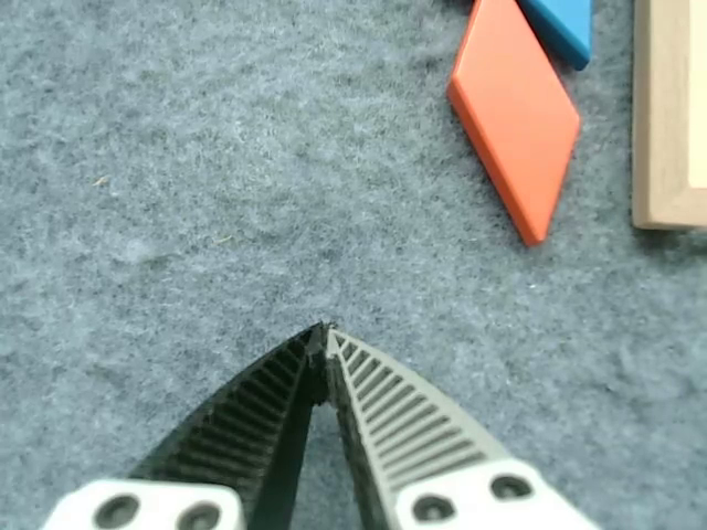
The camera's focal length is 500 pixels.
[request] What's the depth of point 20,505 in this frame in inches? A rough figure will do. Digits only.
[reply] 5
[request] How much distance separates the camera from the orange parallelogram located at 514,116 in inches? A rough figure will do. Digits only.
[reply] 5
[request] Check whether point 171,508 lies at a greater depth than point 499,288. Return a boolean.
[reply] False
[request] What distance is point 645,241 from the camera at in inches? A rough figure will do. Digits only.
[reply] 5
